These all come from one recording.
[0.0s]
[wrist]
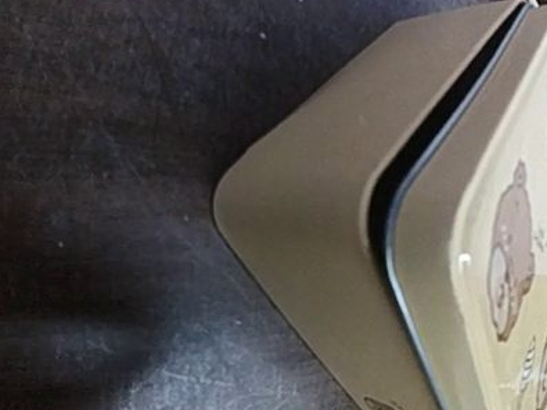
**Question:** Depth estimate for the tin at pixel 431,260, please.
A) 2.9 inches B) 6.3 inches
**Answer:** A) 2.9 inches

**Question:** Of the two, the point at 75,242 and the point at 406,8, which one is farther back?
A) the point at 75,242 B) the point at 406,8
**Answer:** B) the point at 406,8

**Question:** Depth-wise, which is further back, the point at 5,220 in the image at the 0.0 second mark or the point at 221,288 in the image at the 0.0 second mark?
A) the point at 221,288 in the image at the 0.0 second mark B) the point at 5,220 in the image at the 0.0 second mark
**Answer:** A) the point at 221,288 in the image at the 0.0 second mark

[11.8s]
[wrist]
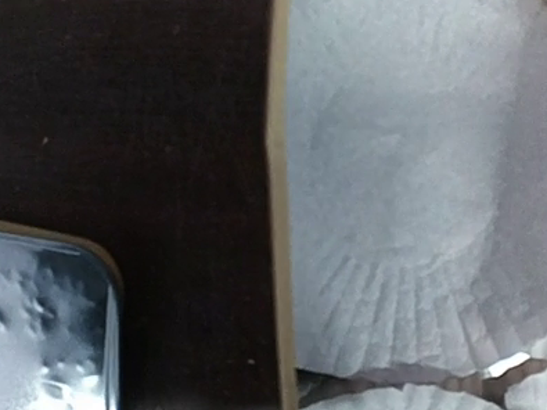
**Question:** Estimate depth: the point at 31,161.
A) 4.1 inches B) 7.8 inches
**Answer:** A) 4.1 inches

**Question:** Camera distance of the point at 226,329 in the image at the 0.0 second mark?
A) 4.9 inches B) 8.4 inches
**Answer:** A) 4.9 inches

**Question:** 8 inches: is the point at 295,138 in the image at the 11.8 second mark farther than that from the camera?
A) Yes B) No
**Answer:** B) No

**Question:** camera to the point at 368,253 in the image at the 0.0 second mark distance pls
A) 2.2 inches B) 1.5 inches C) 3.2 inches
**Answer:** C) 3.2 inches

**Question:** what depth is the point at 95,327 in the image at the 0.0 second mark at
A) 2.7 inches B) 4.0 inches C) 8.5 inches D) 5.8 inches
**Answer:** B) 4.0 inches

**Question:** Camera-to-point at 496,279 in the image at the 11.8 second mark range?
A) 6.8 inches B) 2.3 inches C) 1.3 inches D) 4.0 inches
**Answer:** D) 4.0 inches

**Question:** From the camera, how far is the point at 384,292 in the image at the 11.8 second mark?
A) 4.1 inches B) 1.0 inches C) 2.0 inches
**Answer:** A) 4.1 inches

